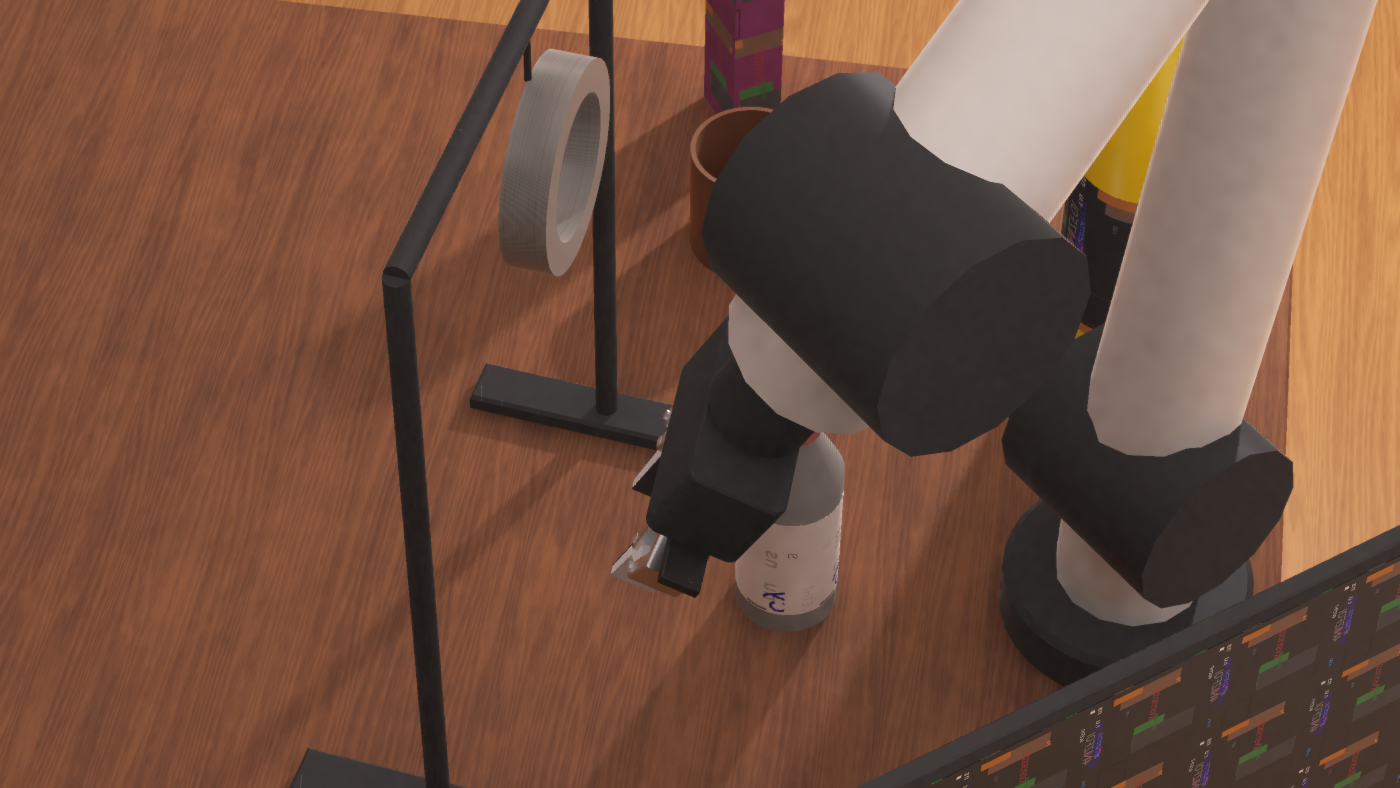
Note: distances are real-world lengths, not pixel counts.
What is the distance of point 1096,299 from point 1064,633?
0.734 ft

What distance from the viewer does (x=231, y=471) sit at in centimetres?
188.4

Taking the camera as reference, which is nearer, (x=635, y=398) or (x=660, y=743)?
(x=660, y=743)

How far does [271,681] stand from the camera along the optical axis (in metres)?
1.781

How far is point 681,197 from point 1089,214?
1.001 feet

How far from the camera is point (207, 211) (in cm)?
203.0

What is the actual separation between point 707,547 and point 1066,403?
0.371m

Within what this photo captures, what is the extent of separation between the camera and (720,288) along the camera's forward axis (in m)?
1.990

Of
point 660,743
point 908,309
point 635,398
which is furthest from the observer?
point 635,398

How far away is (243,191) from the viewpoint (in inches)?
80.42

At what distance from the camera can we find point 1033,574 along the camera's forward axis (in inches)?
70.62

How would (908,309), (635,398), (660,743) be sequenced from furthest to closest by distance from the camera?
(635,398)
(660,743)
(908,309)

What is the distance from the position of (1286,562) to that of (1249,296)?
1.074 m

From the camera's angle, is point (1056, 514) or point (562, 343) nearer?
point (1056, 514)

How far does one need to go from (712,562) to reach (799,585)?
0.079 meters

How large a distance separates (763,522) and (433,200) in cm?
21.6

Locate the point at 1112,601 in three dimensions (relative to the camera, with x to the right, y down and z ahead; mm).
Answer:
(224, 112, 1759)

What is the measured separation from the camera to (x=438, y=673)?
5.333ft

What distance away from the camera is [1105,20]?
1.270m

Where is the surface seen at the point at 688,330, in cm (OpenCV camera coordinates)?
(-0.7, -3.8, 196.5)

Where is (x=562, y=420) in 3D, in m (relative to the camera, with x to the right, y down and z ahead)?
(-0.081, 0.016, 1.902)

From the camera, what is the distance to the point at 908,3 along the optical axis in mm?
3103
